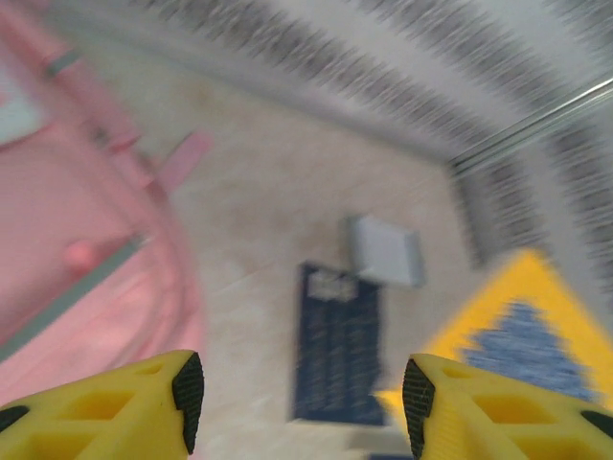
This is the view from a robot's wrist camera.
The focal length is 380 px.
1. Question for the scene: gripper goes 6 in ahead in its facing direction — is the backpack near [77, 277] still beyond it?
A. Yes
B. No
B
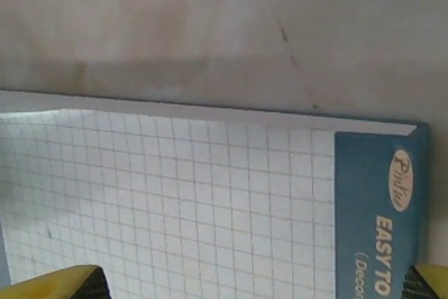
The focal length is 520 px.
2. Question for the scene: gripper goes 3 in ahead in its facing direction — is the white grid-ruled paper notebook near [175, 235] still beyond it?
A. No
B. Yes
A
